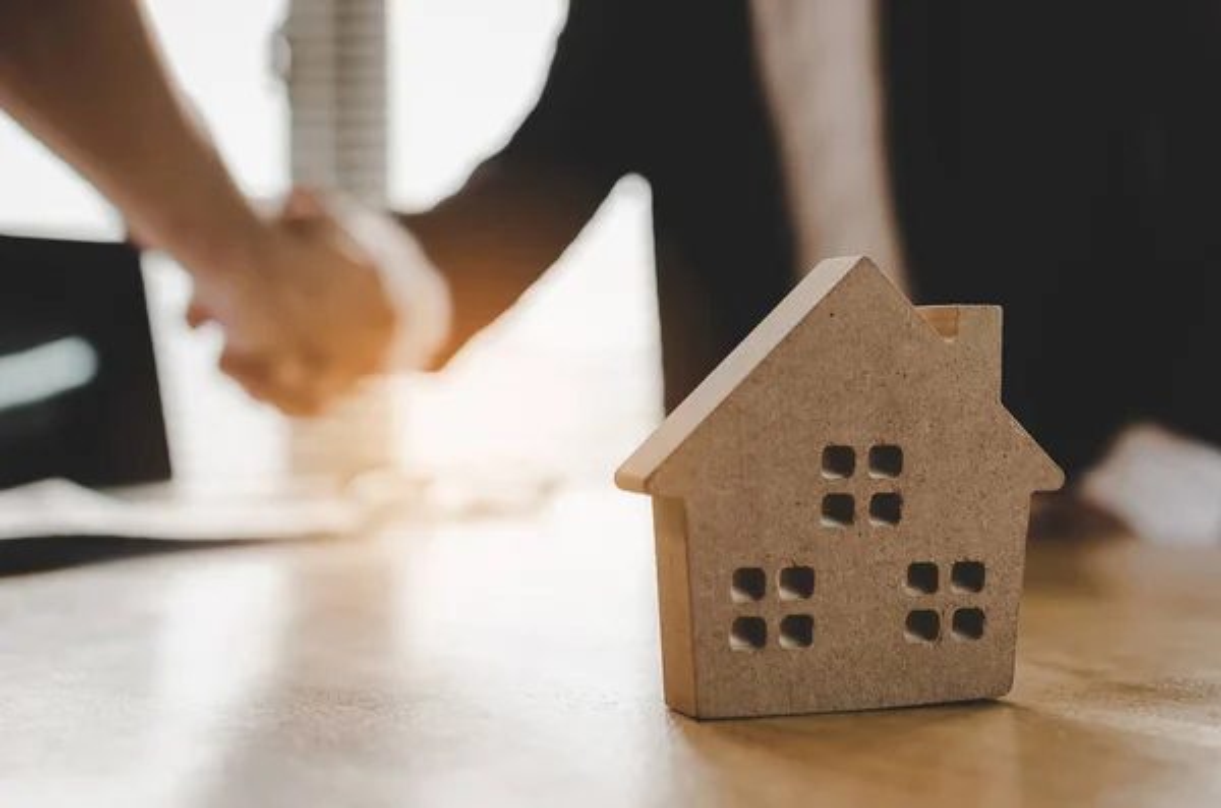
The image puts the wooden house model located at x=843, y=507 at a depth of 0.434 m.
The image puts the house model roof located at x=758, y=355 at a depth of 0.422 m.
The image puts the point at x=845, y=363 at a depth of 0.424 m.
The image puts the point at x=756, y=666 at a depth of 0.422 m.
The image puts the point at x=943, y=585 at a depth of 0.435 m.
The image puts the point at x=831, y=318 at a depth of 0.422 m.
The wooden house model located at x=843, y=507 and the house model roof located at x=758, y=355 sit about 0.040 m from each other.
